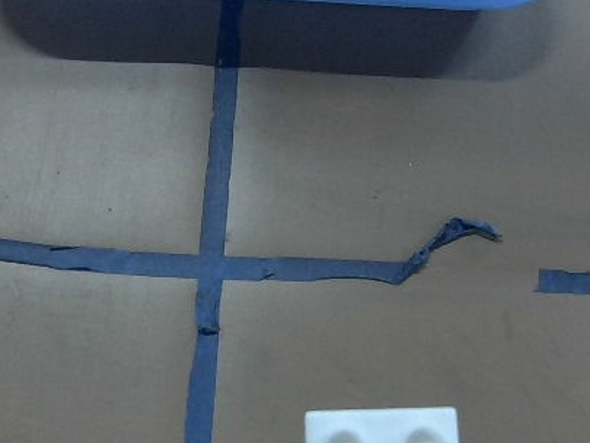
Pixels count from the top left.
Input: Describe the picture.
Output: Strips of blue tape cross on a brown surface, one with a crumpled loose end, with parts of a blue object at the top and a white object at the bottom.
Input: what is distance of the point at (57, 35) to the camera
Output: 31.4 centimeters
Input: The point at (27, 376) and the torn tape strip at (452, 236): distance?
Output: 17.5 centimeters
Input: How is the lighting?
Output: Rather dim, with a soft shadow at the top
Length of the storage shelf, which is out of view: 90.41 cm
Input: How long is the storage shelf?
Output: 90.41 cm
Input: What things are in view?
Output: Blue tape strips, a white object, a blue object, a brown surface
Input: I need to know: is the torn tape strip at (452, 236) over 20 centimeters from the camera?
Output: Yes
